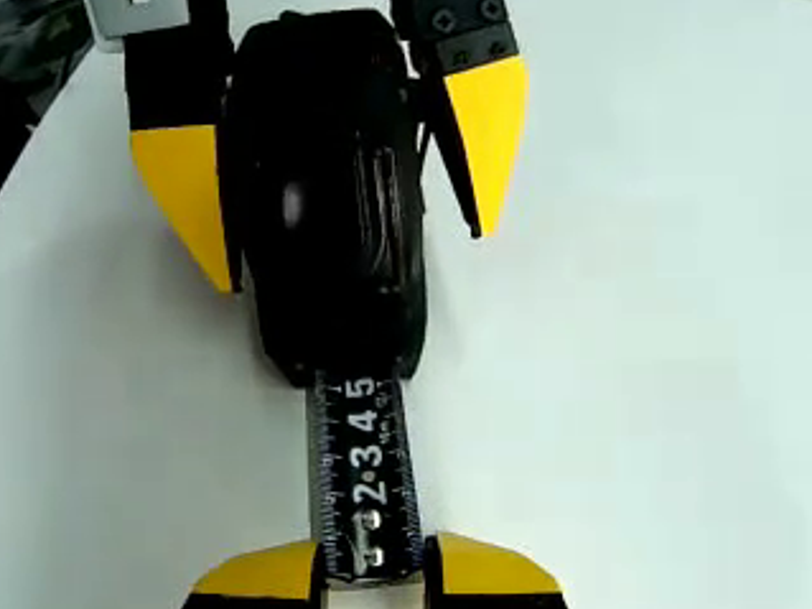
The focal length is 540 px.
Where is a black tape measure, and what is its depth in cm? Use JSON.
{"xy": [367, 523], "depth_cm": 11.7}
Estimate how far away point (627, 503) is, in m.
0.125
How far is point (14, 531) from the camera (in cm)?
12.5
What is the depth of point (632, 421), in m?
0.139
